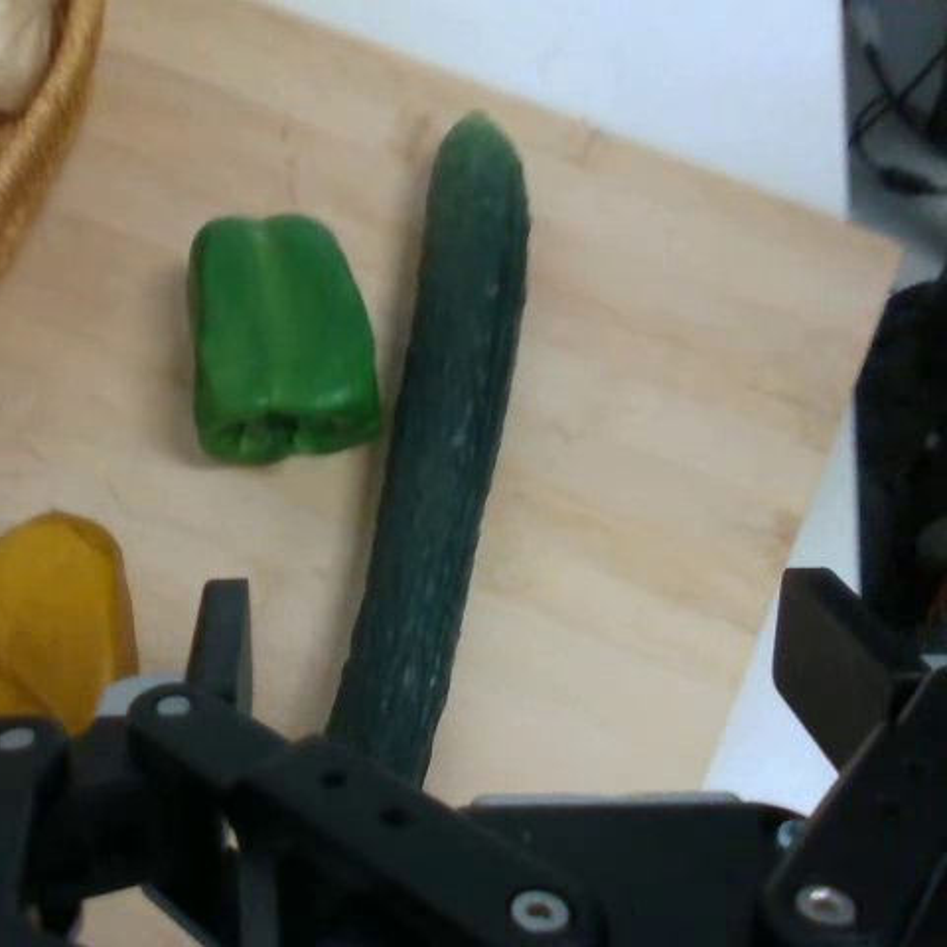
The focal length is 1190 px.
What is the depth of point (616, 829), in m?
0.114
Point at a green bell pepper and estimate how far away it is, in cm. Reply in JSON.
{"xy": [283, 334], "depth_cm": 38.6}
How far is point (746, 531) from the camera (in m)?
0.428
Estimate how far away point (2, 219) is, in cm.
41.1
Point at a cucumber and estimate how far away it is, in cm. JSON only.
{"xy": [470, 291], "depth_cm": 41.7}
